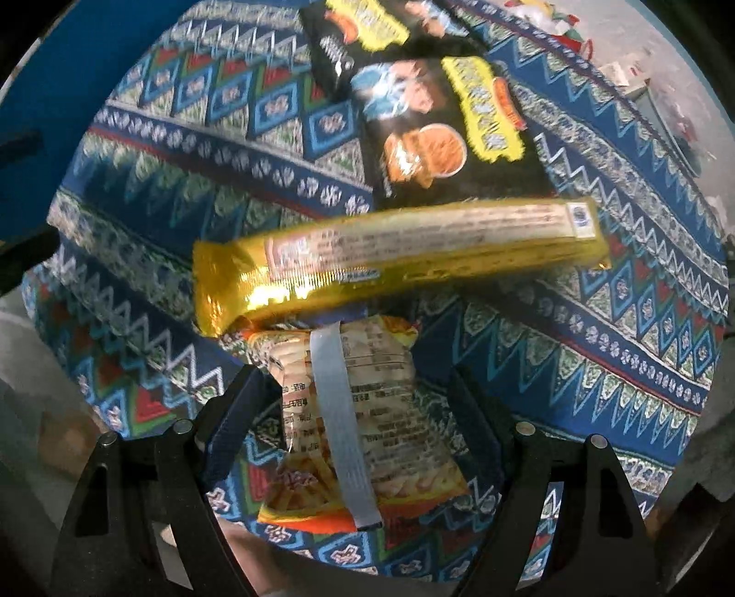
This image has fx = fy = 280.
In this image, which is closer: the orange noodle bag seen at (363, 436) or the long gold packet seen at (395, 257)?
orange noodle bag
